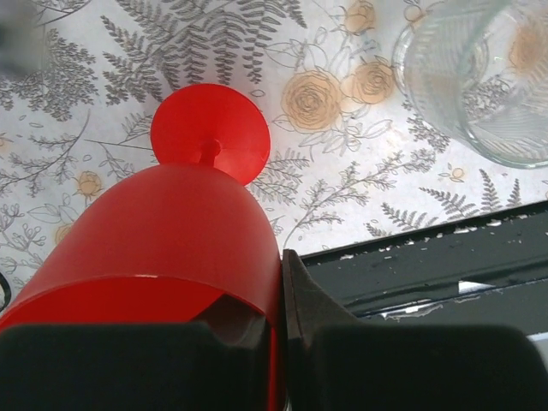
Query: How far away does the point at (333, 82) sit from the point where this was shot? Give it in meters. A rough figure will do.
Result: About 0.24 m
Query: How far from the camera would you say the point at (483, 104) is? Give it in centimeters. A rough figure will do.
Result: About 24 cm
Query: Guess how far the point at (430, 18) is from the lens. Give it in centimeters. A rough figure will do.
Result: About 22 cm
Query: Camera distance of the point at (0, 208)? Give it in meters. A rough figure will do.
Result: About 0.29 m
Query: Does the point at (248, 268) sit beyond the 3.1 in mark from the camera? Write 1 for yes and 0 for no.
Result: 1
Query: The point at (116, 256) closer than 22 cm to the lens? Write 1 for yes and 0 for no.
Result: 1
